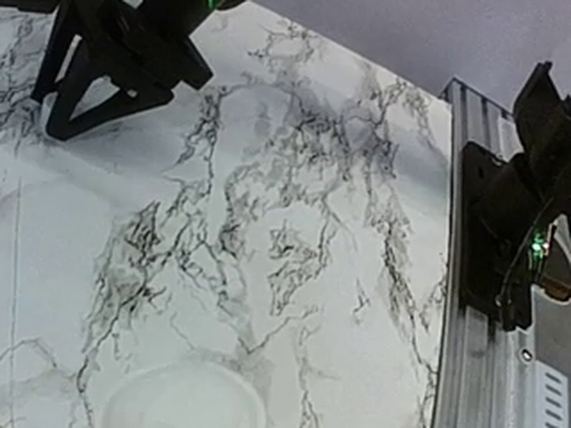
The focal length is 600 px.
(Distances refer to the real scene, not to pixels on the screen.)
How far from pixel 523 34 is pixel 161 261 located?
48.2cm

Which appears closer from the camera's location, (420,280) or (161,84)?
(161,84)

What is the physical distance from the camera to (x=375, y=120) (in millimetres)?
530

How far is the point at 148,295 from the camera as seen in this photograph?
328 mm

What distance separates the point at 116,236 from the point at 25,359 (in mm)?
96

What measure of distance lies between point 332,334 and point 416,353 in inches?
2.48

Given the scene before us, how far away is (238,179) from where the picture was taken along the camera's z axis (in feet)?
1.354

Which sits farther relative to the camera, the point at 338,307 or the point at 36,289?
the point at 338,307

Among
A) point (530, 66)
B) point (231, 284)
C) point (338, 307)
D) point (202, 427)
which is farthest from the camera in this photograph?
point (530, 66)

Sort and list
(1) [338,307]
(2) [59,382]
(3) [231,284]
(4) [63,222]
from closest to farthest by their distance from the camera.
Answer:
(2) [59,382] → (4) [63,222] → (3) [231,284] → (1) [338,307]

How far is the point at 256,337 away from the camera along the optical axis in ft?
1.119

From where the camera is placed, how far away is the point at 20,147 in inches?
13.88

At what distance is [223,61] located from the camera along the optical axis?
49.5 centimetres

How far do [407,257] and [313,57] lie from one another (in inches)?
8.72

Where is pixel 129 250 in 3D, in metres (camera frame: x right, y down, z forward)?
(-0.090, 0.021, 0.340)

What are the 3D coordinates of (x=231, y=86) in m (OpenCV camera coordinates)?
(-0.042, -0.102, 0.476)

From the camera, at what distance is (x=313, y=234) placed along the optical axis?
41.1 centimetres

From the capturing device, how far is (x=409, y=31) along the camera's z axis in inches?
25.01

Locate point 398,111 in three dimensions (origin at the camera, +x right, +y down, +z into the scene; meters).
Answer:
(0.108, -0.095, 0.557)

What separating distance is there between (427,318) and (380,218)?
0.280 feet

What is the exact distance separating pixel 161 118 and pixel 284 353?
18.9 centimetres

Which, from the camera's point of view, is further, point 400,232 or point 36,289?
point 400,232

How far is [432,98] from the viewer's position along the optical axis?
1.972ft
